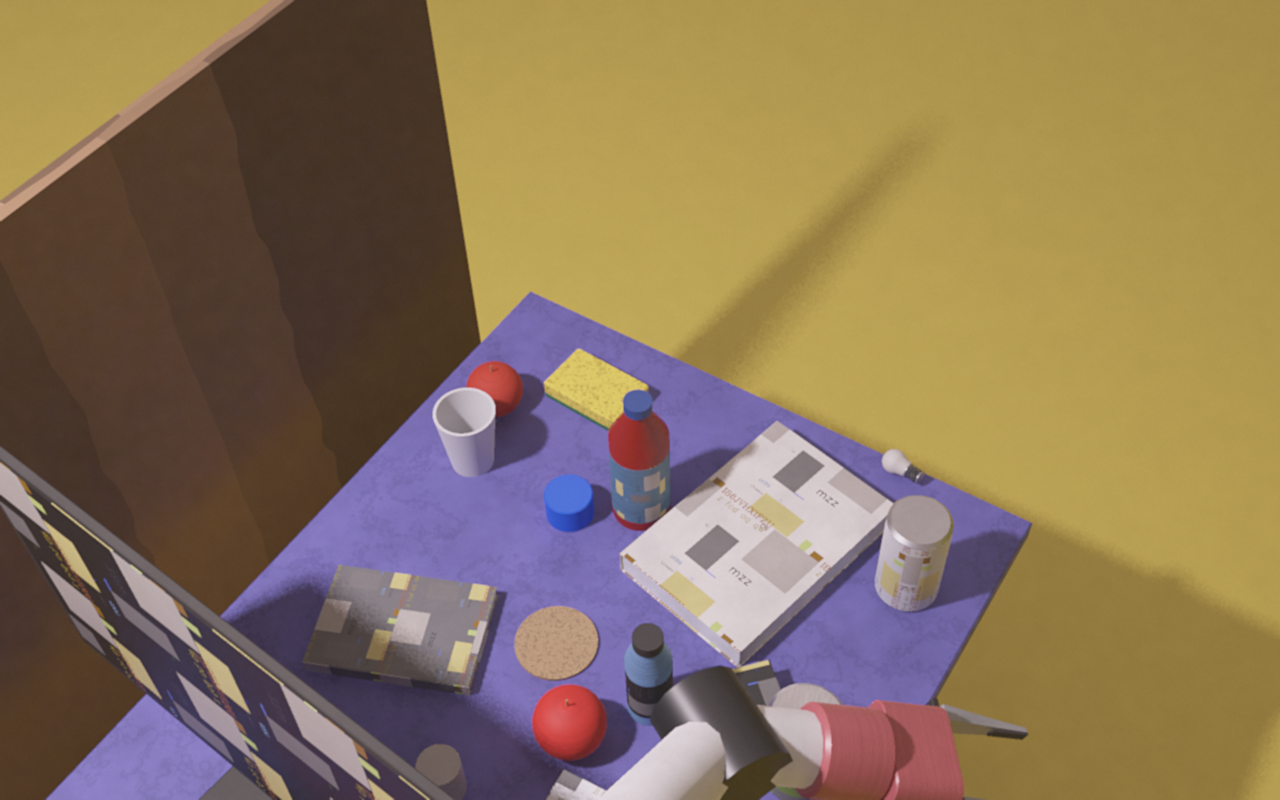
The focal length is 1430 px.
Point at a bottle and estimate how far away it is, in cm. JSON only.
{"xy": [639, 463], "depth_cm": 146.9}
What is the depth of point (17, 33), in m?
3.198
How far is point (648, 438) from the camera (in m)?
1.457
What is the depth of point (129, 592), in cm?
110.2
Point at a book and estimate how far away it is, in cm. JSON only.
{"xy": [402, 629], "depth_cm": 146.9}
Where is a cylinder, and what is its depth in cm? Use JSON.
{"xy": [443, 769], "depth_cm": 133.4}
